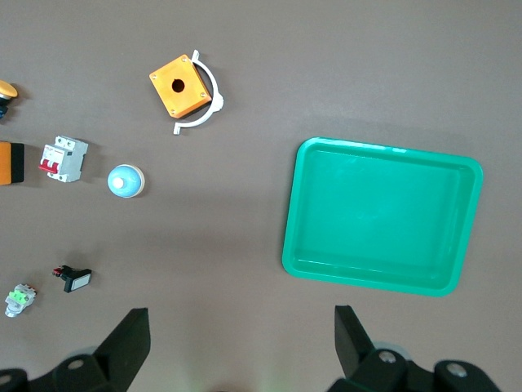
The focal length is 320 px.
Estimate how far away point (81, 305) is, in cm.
65.3
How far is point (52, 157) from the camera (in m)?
0.540
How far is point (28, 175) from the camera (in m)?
0.615
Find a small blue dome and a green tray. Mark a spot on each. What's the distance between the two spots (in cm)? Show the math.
Small blue dome: pixel (126, 180), depth ≈ 57.0 cm
Green tray: pixel (381, 216), depth ≈ 59.4 cm
Gap in the image plane ≈ 47.6 cm
Depth gap = 59.4 − 57.0 = 2.4 cm
Straight-line distance = √(gap in the image plane² + depth gap²) = √(47.6² + 2.4²) = 47.7 cm
